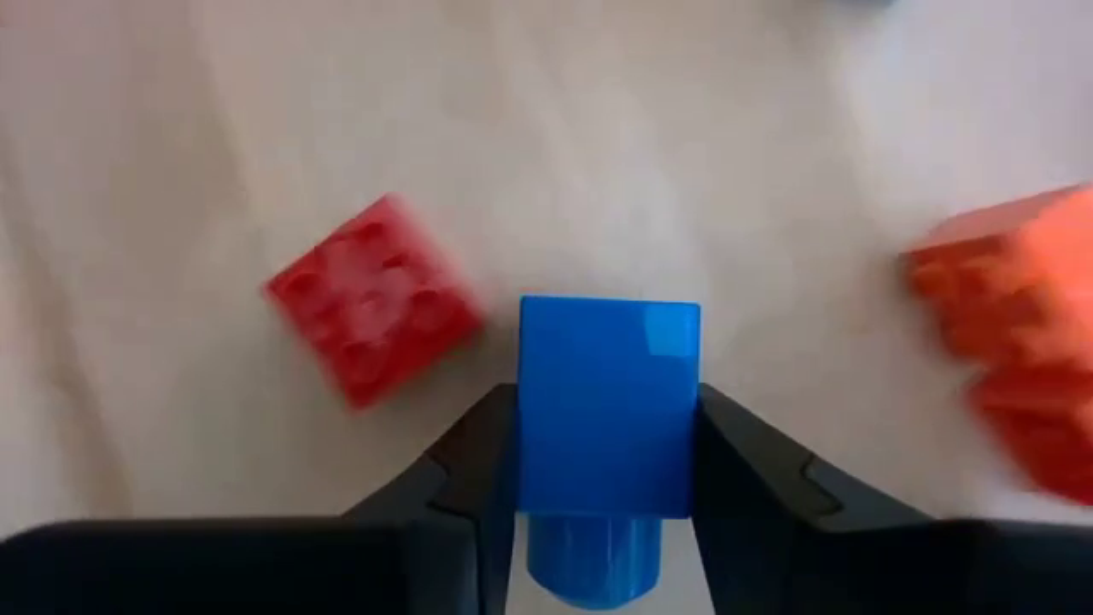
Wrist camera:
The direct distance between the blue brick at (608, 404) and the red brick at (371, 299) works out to 50 mm.
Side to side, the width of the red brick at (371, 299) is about 29 mm.
